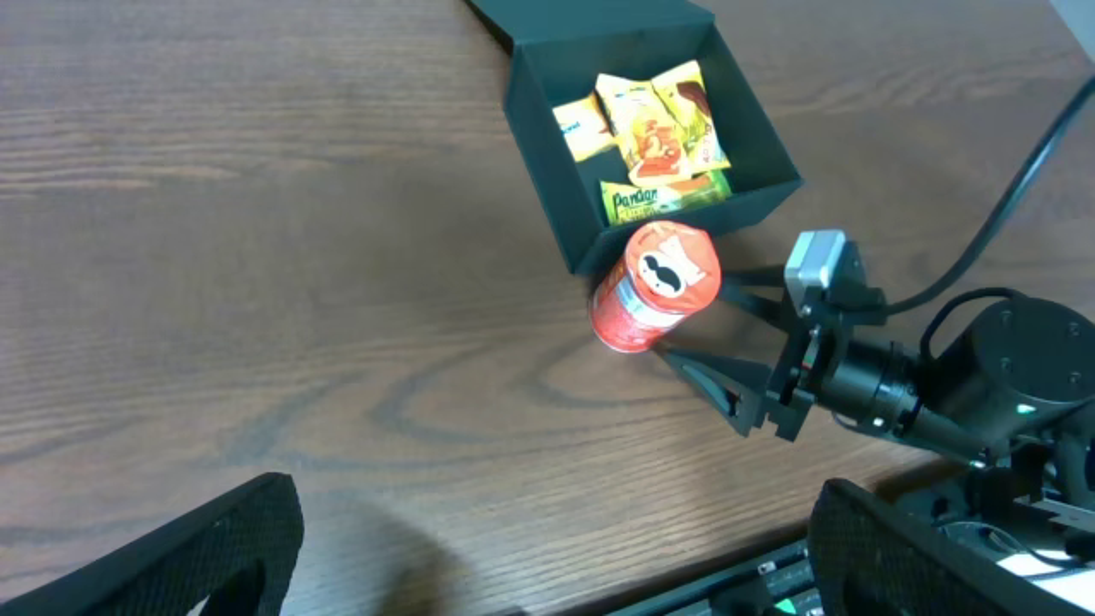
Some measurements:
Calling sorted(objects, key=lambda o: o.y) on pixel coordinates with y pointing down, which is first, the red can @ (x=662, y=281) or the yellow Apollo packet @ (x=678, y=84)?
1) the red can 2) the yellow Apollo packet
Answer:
2
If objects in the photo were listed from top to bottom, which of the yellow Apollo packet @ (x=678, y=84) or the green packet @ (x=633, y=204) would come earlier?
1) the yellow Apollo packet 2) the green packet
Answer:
1
